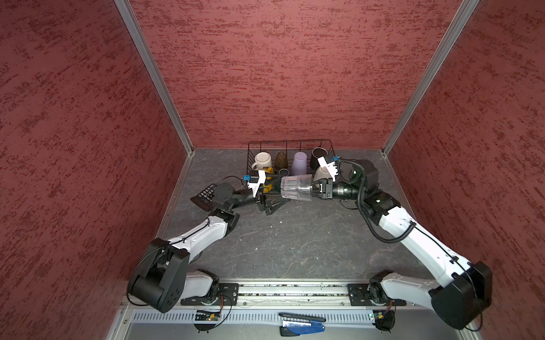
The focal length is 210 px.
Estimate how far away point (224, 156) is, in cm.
120.3
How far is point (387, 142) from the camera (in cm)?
122.4
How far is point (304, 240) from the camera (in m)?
0.888
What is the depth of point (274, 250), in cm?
85.9
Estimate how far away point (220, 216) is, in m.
0.638
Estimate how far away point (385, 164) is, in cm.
121.1
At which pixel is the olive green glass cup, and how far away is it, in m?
(281, 160), 1.054 m
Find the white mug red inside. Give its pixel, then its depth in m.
(262, 160), 1.046 m
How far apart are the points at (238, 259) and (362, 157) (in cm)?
87.7
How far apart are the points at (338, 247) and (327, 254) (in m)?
0.061
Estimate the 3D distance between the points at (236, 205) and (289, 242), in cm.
34.1
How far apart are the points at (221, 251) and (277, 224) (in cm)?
26.1
